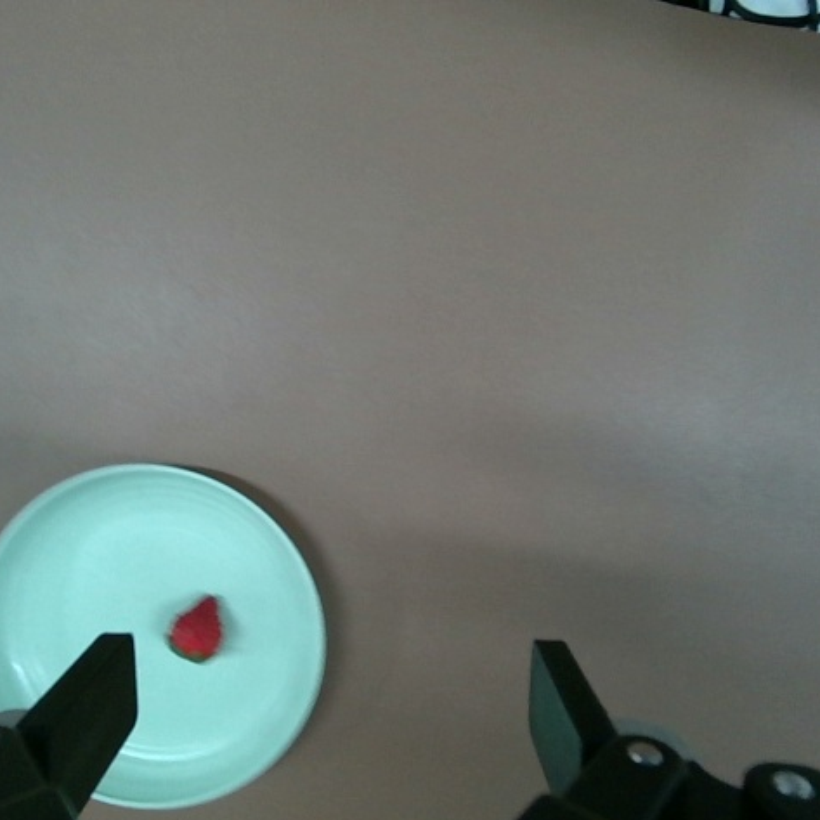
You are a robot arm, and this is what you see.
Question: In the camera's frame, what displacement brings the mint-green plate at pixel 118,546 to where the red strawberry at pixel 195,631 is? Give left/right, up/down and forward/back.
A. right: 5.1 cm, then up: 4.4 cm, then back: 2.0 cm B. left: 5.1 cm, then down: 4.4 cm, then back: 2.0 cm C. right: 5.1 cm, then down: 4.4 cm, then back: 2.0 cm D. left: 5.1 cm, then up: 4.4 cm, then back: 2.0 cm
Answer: C

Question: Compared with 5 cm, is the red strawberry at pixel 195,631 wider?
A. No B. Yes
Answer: A

